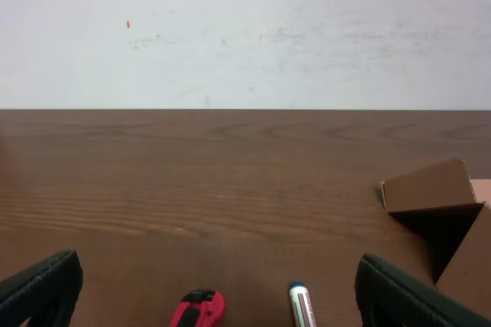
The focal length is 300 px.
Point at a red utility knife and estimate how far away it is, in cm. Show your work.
Position in the image: (200, 309)
Opposite edges: (176, 308), (225, 308)
Size in the image = 225 - 176 = 49 px
True size: about 4.0 cm
Depth = focal length * true size / size in the image = 300 * 4.0 / 49 = 24.5 cm
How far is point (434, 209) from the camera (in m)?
0.268
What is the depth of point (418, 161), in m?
0.435
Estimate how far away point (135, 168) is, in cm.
43.7
